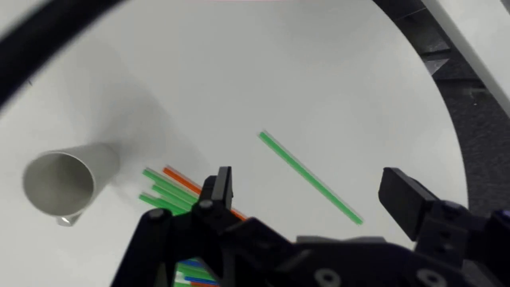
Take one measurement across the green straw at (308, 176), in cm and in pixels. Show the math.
Physical span ≈ 24.8 cm
Edges: (260, 132), (360, 224)
Apparent span = √((360 − 260)² + (224 − 132)²) = 136 px
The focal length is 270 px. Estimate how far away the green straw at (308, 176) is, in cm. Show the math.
Depth = focal length × physical span / apparent span = 270 × 24.8 / 136 = 49.2 cm
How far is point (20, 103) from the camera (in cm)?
41.4
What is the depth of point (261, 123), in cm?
44.4
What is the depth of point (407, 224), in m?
0.135
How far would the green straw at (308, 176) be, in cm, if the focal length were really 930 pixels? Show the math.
Depth = focal length × physical span / apparent span = 930 × 24.8 / 136 = 169.6 cm
